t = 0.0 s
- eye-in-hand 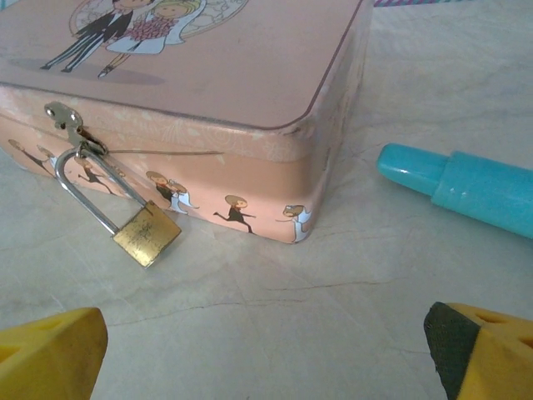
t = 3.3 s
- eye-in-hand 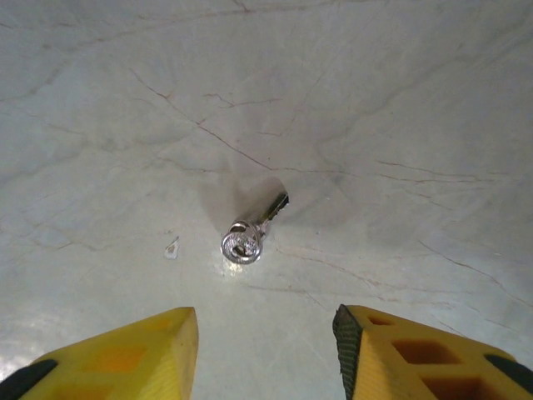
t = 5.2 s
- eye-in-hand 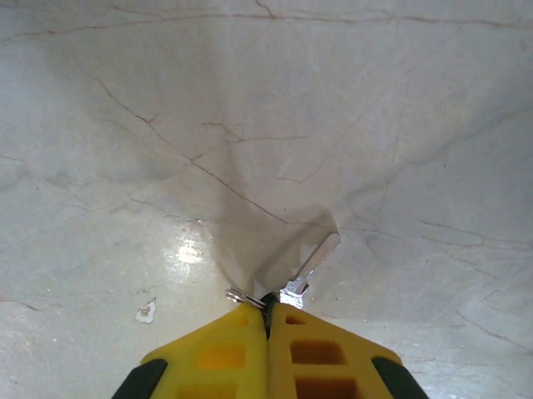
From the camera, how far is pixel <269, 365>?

61 mm

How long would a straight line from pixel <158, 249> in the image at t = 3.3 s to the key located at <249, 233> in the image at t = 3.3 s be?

43 mm

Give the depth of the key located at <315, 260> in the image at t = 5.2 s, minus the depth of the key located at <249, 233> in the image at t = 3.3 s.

-28 mm

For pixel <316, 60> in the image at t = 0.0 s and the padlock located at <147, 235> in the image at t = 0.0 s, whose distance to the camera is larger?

the padlock located at <147, 235> in the image at t = 0.0 s

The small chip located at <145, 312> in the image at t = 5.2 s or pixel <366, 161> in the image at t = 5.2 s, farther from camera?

the small chip located at <145, 312> in the image at t = 5.2 s

